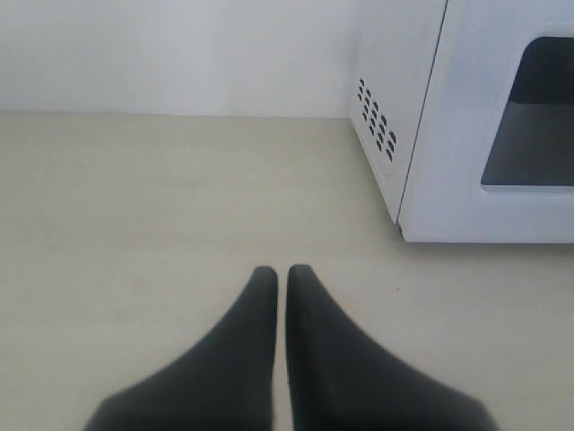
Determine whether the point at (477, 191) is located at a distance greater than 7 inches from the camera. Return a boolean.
true
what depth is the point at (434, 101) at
about 12.8 inches
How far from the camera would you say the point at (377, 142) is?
about 18.7 inches
